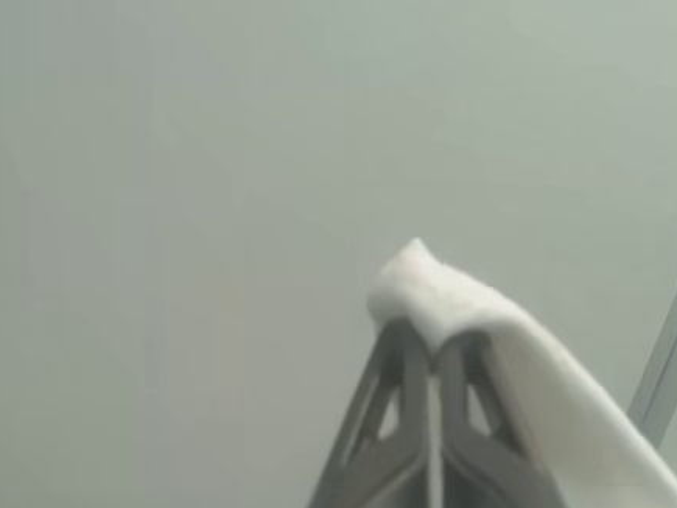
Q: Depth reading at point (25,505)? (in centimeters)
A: 67.0
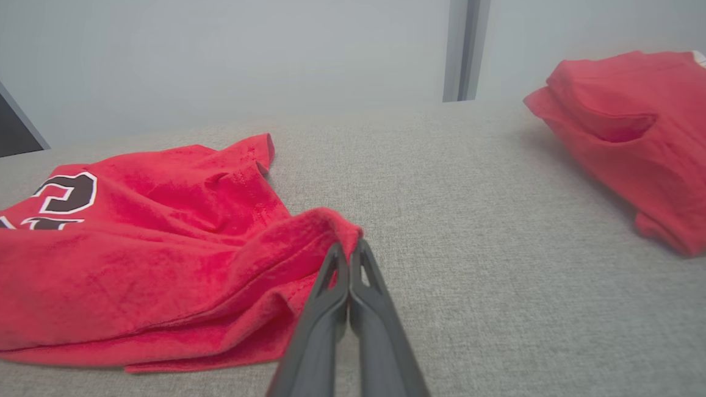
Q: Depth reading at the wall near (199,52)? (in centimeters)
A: 58.7
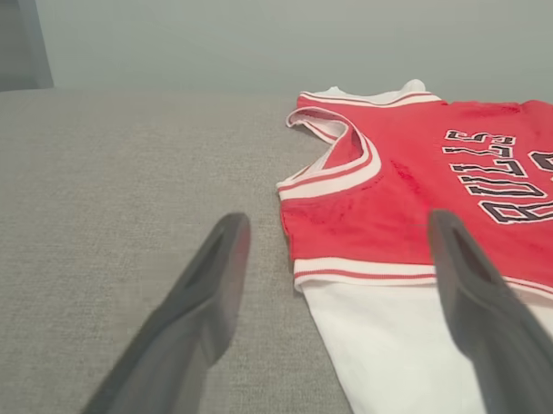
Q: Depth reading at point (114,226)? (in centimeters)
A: 27.9
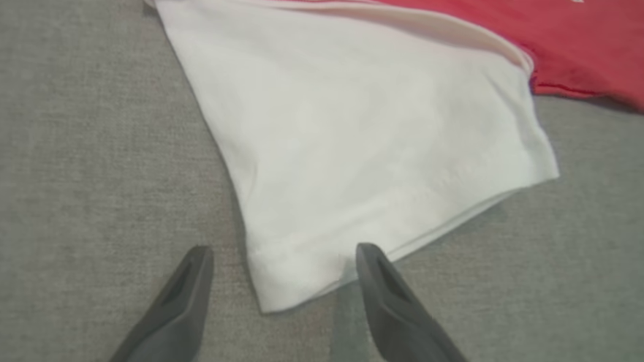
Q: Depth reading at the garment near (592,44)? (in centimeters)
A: 22.4
